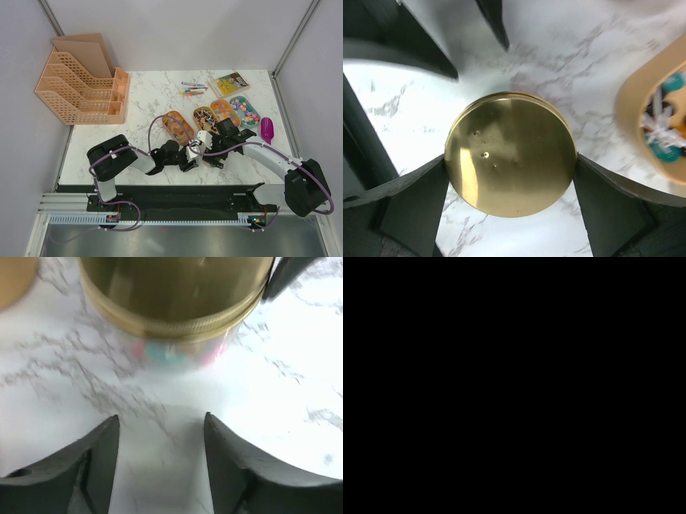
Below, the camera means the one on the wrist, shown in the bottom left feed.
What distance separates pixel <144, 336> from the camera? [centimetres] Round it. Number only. 11
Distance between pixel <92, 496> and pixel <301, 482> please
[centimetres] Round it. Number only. 7
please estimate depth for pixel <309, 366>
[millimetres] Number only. 163
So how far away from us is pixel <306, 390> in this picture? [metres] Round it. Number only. 0.16
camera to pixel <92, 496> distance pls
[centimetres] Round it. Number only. 9
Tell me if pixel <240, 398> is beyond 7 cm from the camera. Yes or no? Yes
